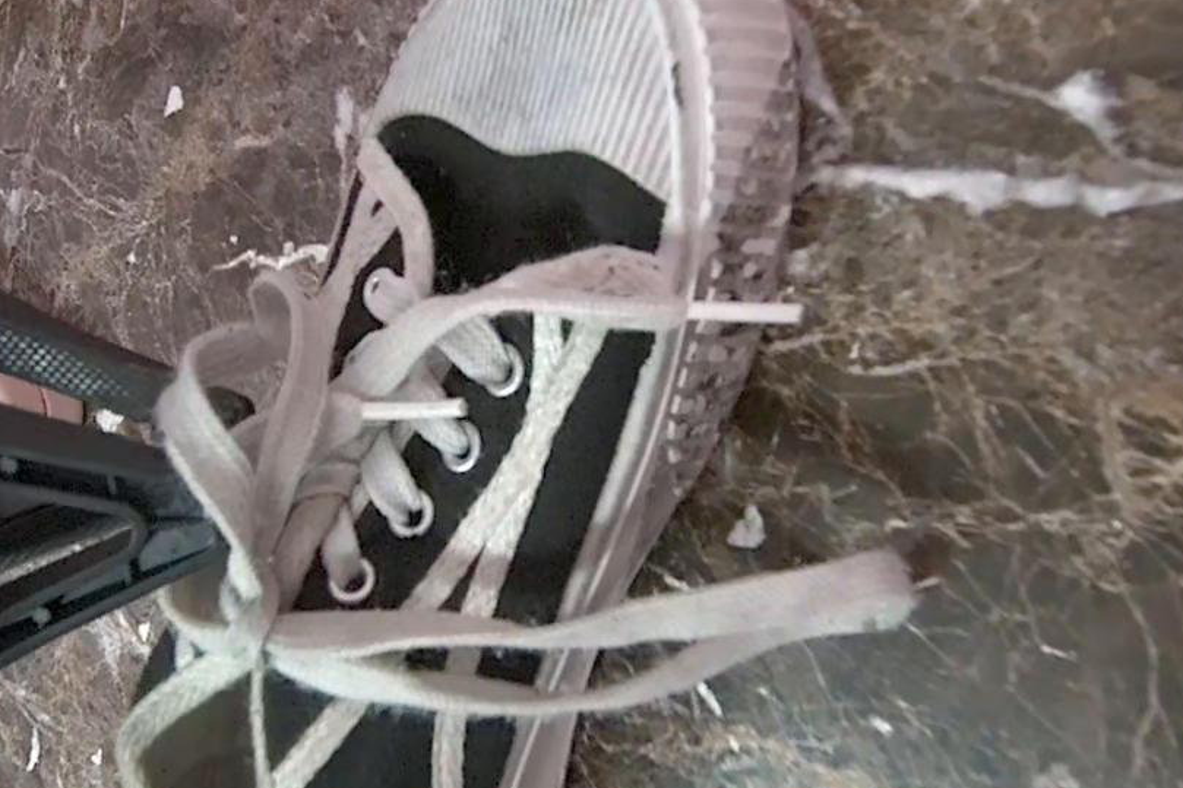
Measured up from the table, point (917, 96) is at 0.000 m.
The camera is 0.175 m above the table.
